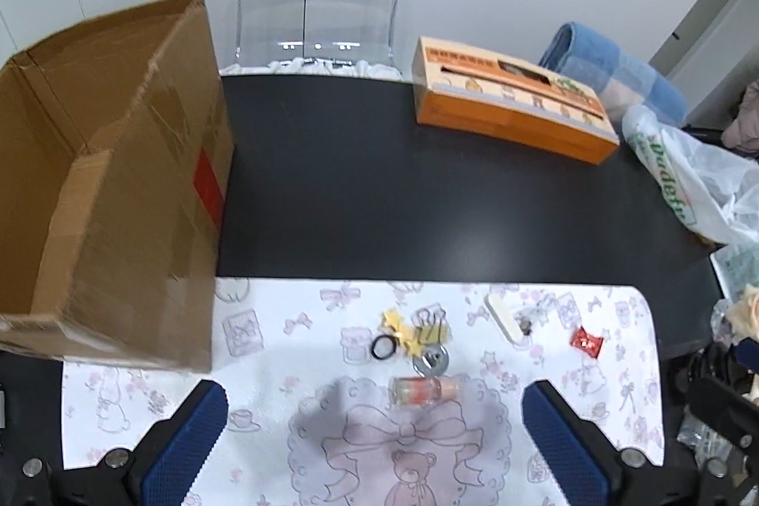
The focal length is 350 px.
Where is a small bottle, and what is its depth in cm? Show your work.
Position in the image: (410, 391)
Opposite edges: (391, 391), (458, 391)
Span in the image = 458 − 391 = 67 px
Actual span ≈ 6.5 cm
Distance = focal length × actual span / span in the image = 350 × 6.5 / 67 = 34.0 cm
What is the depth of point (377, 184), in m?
0.415
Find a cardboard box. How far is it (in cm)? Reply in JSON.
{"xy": [467, 89], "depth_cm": 41.0}
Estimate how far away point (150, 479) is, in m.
0.061
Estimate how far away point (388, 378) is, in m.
0.342
